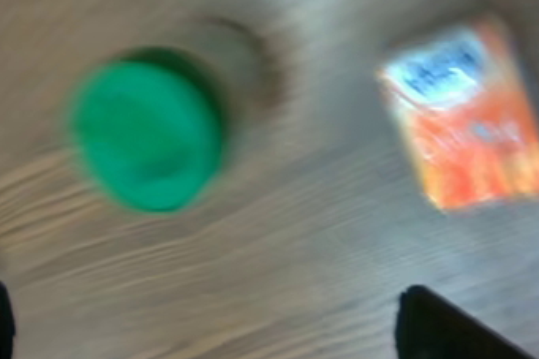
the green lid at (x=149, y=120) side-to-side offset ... Left 27 millimetres
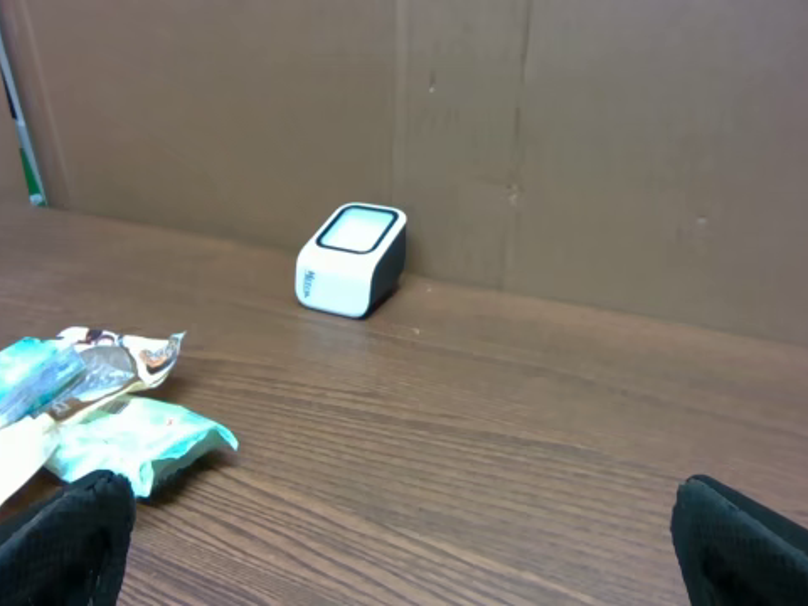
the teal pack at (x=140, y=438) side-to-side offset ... Left 175 millimetres
